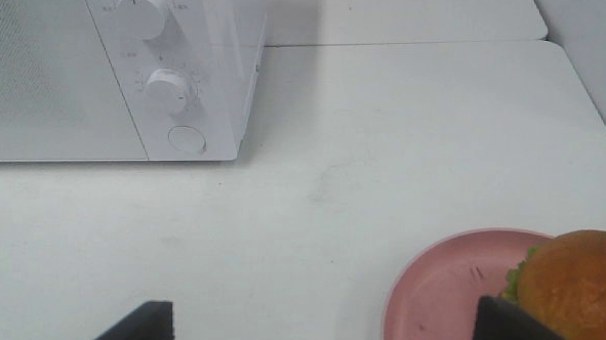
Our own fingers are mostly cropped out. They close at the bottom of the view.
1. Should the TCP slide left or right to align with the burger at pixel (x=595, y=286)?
right
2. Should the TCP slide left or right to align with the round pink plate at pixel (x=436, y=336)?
right
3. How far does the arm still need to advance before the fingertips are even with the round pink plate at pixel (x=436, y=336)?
23.1 centimetres
